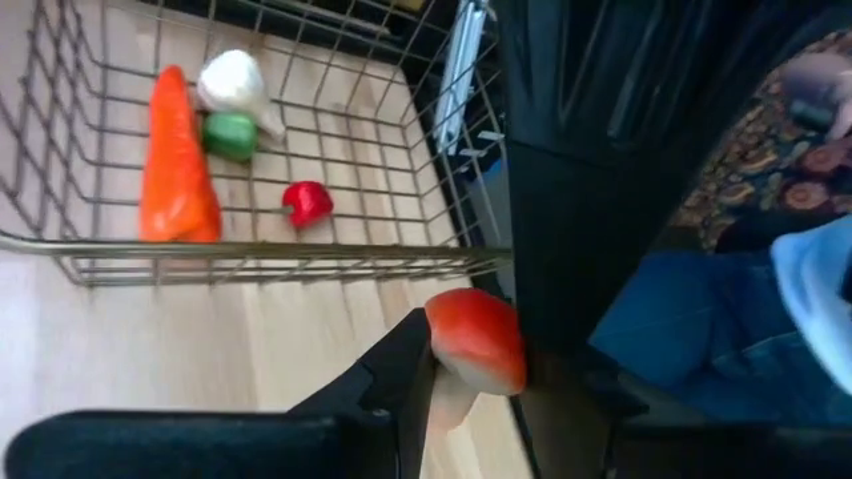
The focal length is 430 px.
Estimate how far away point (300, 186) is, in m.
0.30
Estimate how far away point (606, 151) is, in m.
0.07
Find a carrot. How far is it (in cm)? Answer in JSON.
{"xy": [179, 208], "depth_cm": 23.6}
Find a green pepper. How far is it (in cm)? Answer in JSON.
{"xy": [229, 131], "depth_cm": 29.0}
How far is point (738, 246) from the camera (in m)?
0.78
